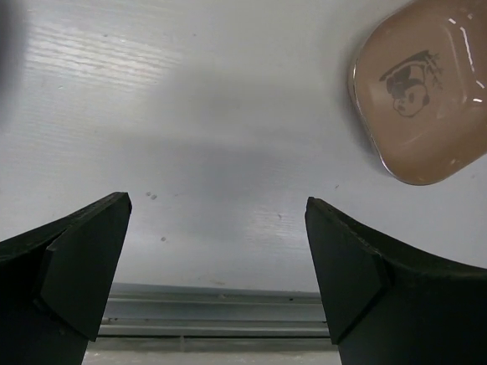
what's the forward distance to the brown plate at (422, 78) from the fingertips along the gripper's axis Looks like 16.2cm.
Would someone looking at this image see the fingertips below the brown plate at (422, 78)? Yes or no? Yes.
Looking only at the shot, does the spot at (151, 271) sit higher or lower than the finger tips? The spot at (151, 271) is lower in the shot.
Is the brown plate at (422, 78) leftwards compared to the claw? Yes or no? No
